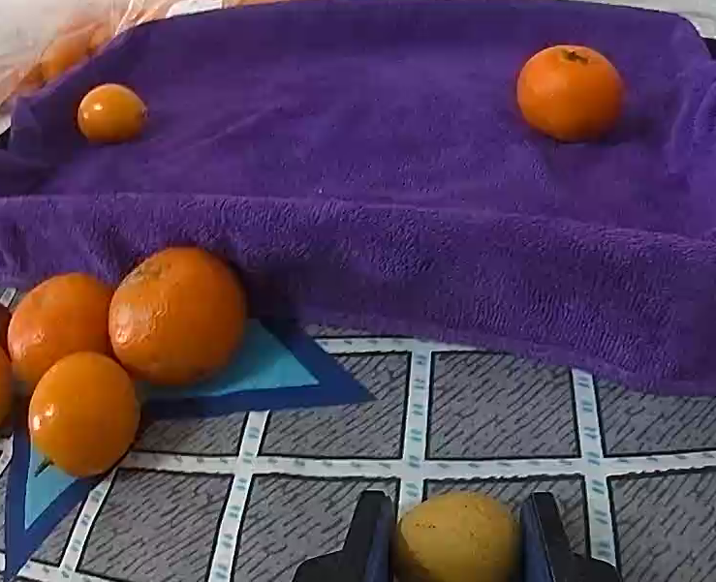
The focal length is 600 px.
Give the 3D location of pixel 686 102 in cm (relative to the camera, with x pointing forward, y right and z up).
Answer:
(19.5, 12.1, 7.6)

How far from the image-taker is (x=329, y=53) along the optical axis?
0.32m

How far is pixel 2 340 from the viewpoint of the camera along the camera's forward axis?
18.4 cm

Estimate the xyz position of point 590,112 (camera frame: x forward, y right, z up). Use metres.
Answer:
(0.205, 0.084, 0.069)

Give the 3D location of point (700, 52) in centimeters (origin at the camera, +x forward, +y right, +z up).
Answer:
(21.6, 14.4, 11.0)

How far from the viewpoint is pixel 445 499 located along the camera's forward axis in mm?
106

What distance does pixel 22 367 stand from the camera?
0.16 metres

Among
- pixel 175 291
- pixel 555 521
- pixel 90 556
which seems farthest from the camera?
pixel 175 291

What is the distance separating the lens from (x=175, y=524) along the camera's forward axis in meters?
0.13

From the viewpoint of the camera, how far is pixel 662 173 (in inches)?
7.77

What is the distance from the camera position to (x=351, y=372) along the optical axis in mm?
160

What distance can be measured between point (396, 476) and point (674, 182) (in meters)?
0.14

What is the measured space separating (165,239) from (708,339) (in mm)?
152

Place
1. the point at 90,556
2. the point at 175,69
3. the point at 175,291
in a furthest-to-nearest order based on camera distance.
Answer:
the point at 175,69 > the point at 175,291 > the point at 90,556

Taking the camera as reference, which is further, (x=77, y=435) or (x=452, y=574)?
(x=77, y=435)

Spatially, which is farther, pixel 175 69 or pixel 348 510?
pixel 175 69

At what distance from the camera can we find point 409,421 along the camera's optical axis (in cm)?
14.5

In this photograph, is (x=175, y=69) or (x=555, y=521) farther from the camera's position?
(x=175, y=69)

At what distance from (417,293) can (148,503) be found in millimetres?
88

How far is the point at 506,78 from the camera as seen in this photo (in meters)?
0.27

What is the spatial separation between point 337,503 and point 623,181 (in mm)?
148

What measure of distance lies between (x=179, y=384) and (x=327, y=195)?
0.287 feet

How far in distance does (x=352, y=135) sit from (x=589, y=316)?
0.14 m
